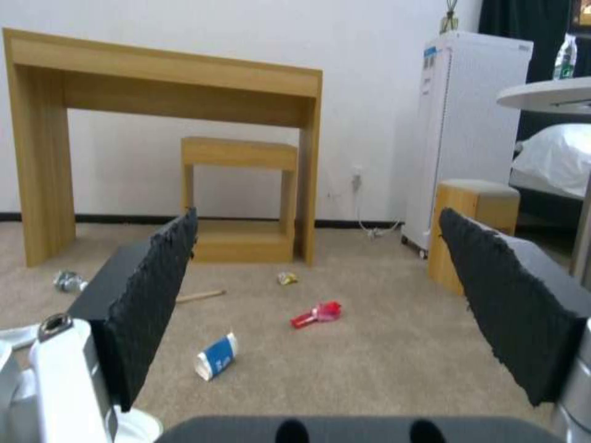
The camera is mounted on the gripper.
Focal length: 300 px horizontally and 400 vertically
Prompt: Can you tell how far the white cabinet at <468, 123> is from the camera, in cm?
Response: 176.8 centimetres

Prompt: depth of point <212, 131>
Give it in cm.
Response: 207.3 centimetres

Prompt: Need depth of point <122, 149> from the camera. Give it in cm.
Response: 196.8 centimetres

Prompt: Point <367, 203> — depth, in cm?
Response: 236.8 centimetres

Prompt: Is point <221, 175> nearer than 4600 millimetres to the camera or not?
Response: yes

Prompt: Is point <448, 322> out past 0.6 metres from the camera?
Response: yes

